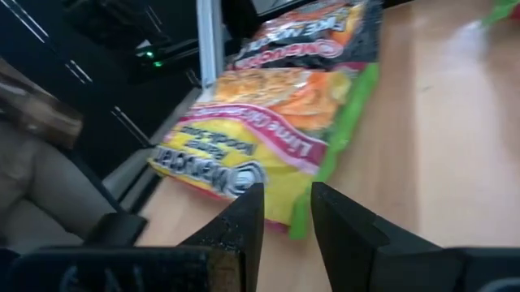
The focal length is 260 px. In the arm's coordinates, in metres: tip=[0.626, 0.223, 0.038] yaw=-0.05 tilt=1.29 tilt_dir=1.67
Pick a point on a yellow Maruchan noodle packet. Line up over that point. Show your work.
Yellow Maruchan noodle packet: pixel (249, 137)
Going straight down, the gripper lands at: (297, 208)
Offset right in the picture ≈ -0.017 m
Offset up in the picture ≈ 0.045 m
Picture right, in the arm's axes = (cos(yaw), sin(yaw)) = (cos(-0.05), sin(-0.05)) = (0.999, -0.050)
Picture up, in the arm's axes = (-sin(yaw), cos(yaw)) = (0.050, 0.999)
Move = offset right × picture right + offset up × picture up = -0.017 × (0.999, -0.050) + 0.045 × (0.050, 0.999) = (-0.015, 0.046) m
Target = tip + move = (0.626, 0.223) + (-0.015, 0.046) = (0.611, 0.269) m
Distance to move = √((-0.015)² + 0.046²) = 0.048 m
Lined up before the move (within 0.02 m)? 0.048 ≥ 0.02, so no
